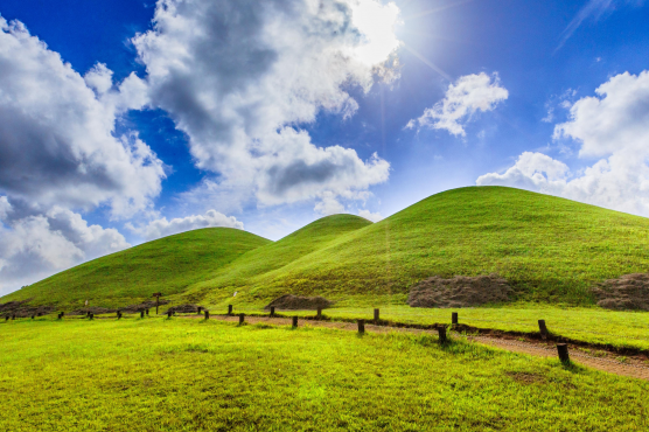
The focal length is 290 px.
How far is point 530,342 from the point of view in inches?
566

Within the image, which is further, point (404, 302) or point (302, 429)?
point (404, 302)

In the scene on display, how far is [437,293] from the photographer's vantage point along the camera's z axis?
1261 inches

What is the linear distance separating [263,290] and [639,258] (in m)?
48.9

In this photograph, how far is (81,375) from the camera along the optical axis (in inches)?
491

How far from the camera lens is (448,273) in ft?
119

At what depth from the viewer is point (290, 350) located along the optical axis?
14165mm

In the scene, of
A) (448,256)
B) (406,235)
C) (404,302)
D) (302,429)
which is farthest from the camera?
(406,235)

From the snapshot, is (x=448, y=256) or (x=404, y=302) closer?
(x=404, y=302)

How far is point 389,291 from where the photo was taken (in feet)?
115

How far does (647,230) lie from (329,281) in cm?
4965

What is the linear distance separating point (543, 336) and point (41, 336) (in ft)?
120

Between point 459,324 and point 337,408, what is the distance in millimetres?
13028

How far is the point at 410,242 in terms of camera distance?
5096 cm

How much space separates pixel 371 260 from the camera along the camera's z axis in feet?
149

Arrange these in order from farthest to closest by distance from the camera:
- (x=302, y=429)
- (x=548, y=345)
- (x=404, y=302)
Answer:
(x=404, y=302), (x=548, y=345), (x=302, y=429)

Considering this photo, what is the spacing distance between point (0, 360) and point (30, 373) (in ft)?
19.8

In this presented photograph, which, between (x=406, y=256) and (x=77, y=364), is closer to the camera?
(x=77, y=364)

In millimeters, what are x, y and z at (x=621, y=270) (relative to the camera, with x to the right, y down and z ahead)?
(33790, 6288, 30097)

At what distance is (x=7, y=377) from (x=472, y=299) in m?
33.6

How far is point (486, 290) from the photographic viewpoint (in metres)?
30.9

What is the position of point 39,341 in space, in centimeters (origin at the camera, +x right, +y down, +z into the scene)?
(-2060, 923, 2264)

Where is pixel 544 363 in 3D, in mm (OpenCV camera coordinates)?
(8840, 5952, 10837)
